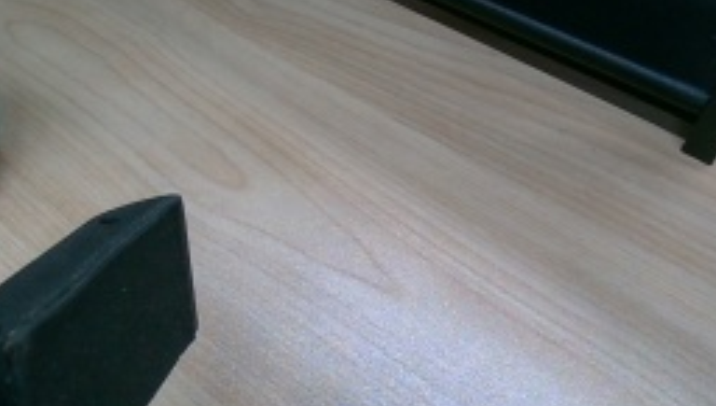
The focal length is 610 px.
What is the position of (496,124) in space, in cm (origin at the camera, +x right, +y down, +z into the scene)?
(5.7, -3.2, 24.3)

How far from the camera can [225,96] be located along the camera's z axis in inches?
9.77

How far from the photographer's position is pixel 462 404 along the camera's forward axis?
166mm

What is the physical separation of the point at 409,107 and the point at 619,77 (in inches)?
3.70

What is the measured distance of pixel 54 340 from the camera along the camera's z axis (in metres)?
0.07

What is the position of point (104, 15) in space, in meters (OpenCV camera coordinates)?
(-0.112, -0.084, 0.281)

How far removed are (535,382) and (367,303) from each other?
0.05 m

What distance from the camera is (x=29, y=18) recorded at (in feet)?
0.91

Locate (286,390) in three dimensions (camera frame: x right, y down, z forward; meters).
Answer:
(-0.018, 0.050, 0.168)

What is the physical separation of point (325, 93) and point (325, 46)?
0.03 meters

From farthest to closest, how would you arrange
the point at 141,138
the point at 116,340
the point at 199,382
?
the point at 141,138 > the point at 199,382 > the point at 116,340

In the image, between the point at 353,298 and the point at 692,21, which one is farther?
the point at 692,21

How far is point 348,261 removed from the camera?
0.645 feet

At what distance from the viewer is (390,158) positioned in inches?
9.00

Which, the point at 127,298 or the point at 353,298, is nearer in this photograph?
the point at 127,298

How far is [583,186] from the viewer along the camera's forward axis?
0.22 meters

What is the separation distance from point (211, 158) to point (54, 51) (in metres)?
0.09

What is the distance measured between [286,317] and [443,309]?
0.05 metres

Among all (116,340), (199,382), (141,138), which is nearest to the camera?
(116,340)

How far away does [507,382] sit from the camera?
17.0 centimetres

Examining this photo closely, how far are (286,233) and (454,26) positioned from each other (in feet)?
0.48

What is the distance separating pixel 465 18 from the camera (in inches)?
11.54

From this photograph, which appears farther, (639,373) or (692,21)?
(692,21)
